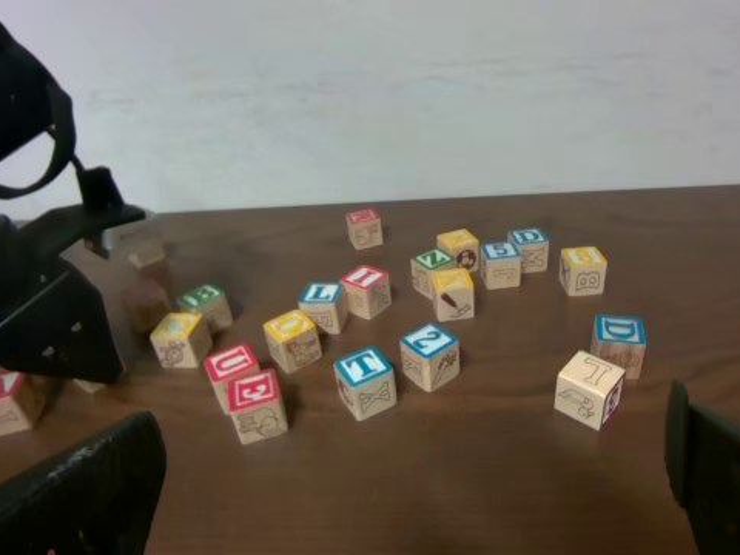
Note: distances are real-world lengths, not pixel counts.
1. Please determine how far apart the point at x=529, y=526 and the point at x=250, y=281 are.
A string stretched from the point at x=529, y=526 to the point at x=250, y=281 would measure 33.8 cm.
2. Farther one, the point at x=515, y=67 or the point at x=279, y=450?
Seen from the camera, of the point at x=515, y=67 and the point at x=279, y=450 the further one is the point at x=515, y=67.
3. How far away does the point at x=250, y=281 sit from the point where this was shot?
The photo places the point at x=250, y=281 at a depth of 49.5 cm.
4. Quick one: depth of the point at x=589, y=491?
The point at x=589, y=491 lies at roughly 26.0 cm from the camera.
5. How far do you reckon the point at x=279, y=450 is from the point at x=515, y=67?
Straight-line distance, the point at x=279, y=450 to the point at x=515, y=67: 45.1 cm.
6. What's the depth to the point at x=435, y=524?
The point at x=435, y=524 sits 25.7 cm from the camera.
7. Taking the point at x=134, y=426 as the reference, how far behind it is the point at x=529, y=526 in depth?
The range offset of the point at x=529, y=526 beyond the point at x=134, y=426 is 16.0 cm.
